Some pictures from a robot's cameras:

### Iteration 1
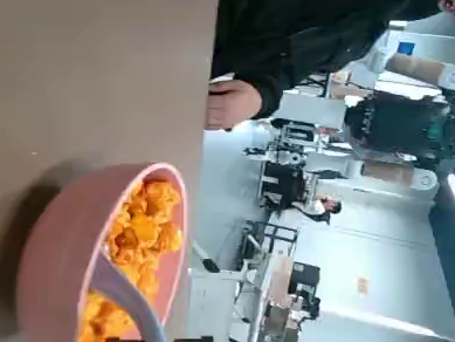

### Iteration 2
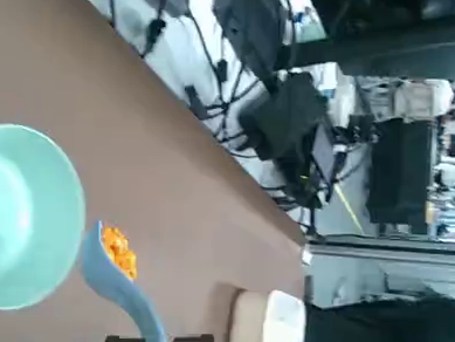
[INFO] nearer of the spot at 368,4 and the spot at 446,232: the spot at 368,4
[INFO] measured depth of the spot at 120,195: 45.0 cm
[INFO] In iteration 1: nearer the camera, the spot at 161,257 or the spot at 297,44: the spot at 161,257
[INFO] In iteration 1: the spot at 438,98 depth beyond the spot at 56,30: 171.7 cm
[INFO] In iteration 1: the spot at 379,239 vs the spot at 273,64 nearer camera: the spot at 273,64
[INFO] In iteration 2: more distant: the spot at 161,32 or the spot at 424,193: the spot at 424,193
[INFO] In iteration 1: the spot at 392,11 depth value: 102.2 cm
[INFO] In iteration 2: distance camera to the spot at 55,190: 33.4 cm
